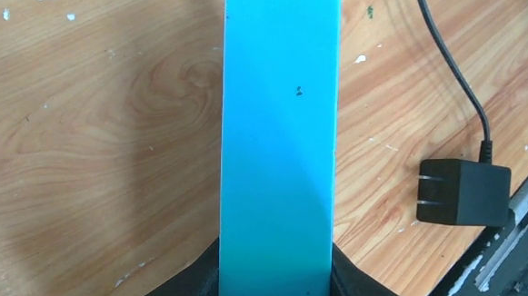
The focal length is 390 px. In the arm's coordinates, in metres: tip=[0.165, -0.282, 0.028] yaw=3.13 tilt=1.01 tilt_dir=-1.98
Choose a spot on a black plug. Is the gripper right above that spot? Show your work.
Black plug: pixel (463, 185)
Spot straight below the gripper: (252, 236)
Offset right in the picture: about 0.107 m
Offset up in the picture: about 0.025 m
Picture right, in the arm's axes = (cos(yaw), sin(yaw)) = (cos(3.13), sin(3.13)) = (-1.000, 0.012)
Picture up, in the arm's axes = (-sin(yaw), cos(yaw)) = (-0.012, -1.000)
Move = offset right * picture right + offset up * picture up = 0.107 * (-1.000, 0.012) + 0.025 * (-0.012, -1.000) = (-0.107, -0.024) m
New position = tip + move = (0.165, -0.282) + (-0.107, -0.024) = (0.058, -0.306) m
Distance to move = sqrt((-0.107)^2 + (-0.024)^2) = 0.110 m
Lined up (within 0.02 m)? 0.110 >= 0.02, so no
